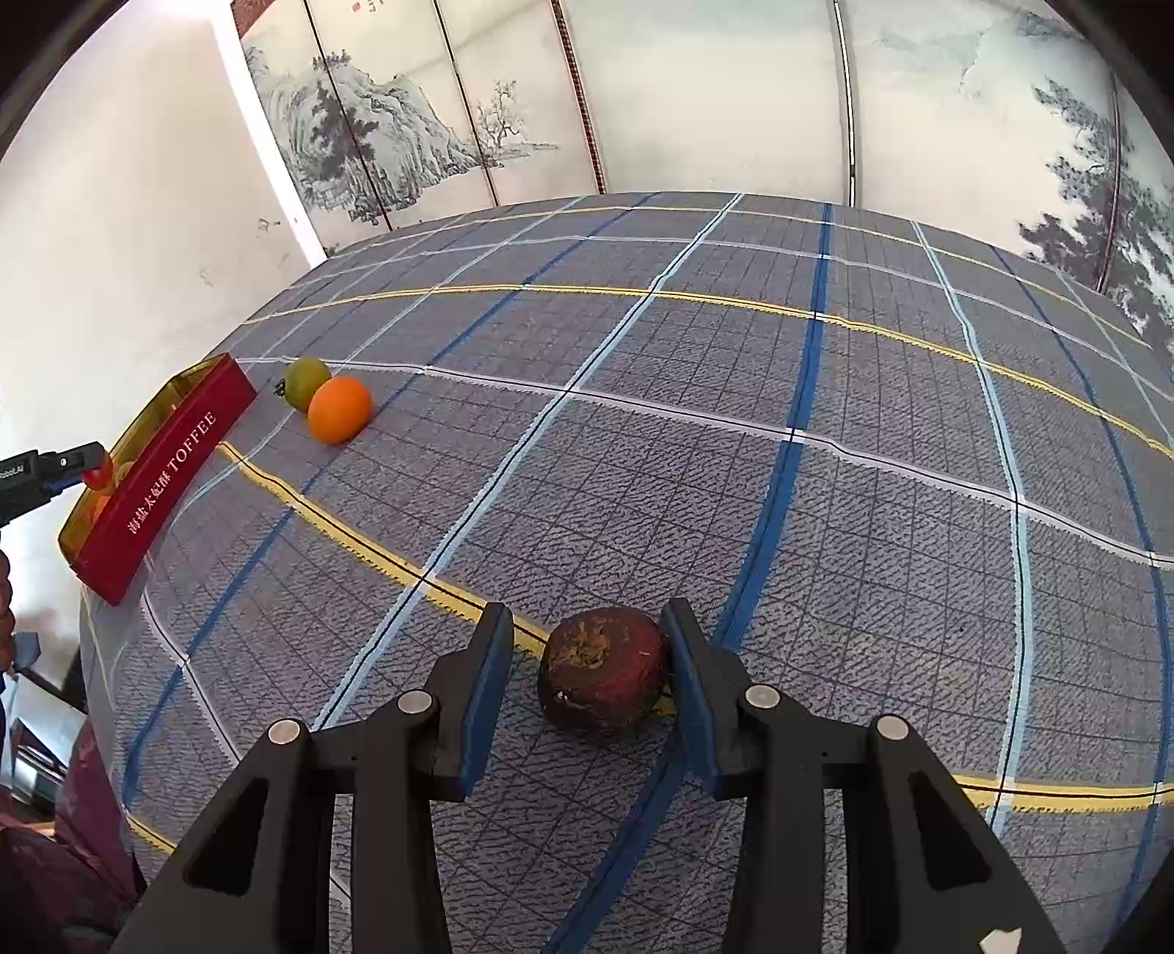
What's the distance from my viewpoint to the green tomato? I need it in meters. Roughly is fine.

0.25

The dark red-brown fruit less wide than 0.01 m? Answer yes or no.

No

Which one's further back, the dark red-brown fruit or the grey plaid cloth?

grey plaid cloth

